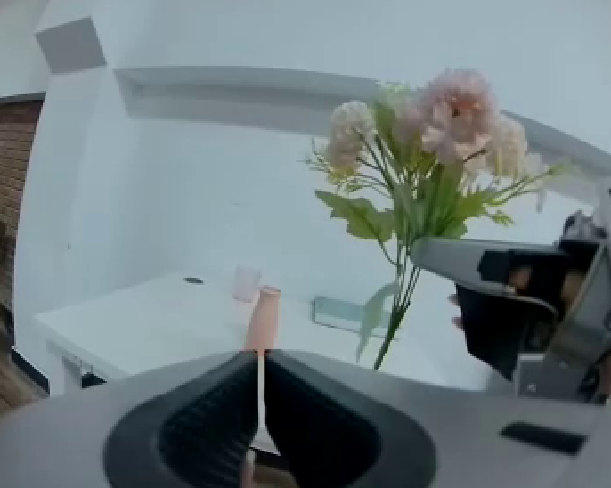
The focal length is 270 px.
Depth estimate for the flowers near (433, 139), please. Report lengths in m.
About 0.187 m.
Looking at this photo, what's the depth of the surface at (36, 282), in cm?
About 80.4 cm.
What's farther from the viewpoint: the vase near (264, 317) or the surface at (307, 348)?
The surface at (307, 348).
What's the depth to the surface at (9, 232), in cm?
About 102.3 cm.
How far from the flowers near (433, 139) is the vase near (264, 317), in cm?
About 42.7 cm.
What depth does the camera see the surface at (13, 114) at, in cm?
About 98.5 cm.
